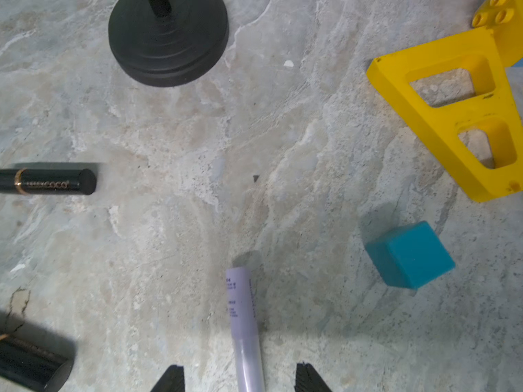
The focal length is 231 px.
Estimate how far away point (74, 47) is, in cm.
19.2
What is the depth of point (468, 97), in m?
0.167
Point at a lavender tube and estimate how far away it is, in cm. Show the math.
Pixel: (243, 321)
Opposite edges: (233, 342), (258, 338)
Apparent span = √((258 − 233)² + (342 − 338)²) = 25 px
Physical span ≈ 1.7 cm
Distance = focal length × physical span / apparent span = 231 × 1.7 / 25 = 15.7 cm
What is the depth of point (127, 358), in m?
0.163
